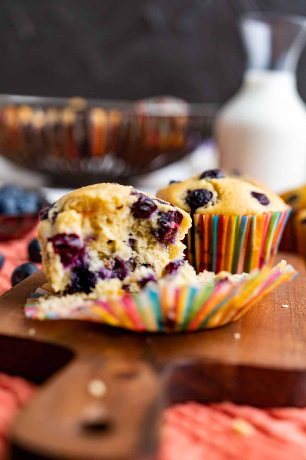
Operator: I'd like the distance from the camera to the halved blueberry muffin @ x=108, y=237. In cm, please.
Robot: 33 cm.
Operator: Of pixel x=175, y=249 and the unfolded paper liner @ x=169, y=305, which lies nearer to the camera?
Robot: The unfolded paper liner @ x=169, y=305.
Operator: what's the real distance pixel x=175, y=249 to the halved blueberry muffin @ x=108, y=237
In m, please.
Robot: 0.03 m.
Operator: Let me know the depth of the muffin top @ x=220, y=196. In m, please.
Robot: 0.40 m.
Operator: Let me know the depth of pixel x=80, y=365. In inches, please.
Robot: 11 in.
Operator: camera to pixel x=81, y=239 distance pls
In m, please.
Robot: 0.33 m.
